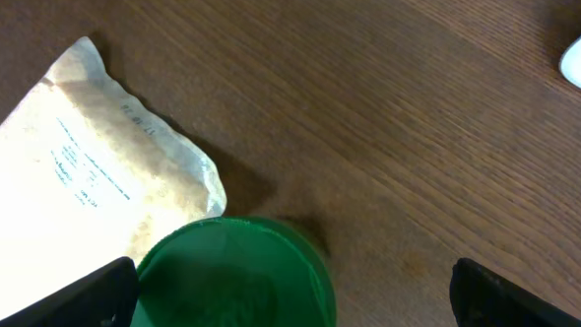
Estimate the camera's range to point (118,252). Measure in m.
About 0.169 meters.
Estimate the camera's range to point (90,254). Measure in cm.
Around 17.0 centimeters.
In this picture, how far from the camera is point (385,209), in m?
It's 0.174 meters away.
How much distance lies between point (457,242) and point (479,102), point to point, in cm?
It comes to 7.9 centimeters.
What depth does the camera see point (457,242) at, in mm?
167 millimeters from the camera.
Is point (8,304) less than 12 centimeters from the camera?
no
